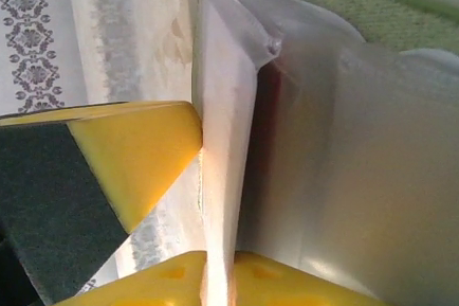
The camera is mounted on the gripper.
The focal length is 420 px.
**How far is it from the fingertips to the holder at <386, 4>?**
about 6.5 cm

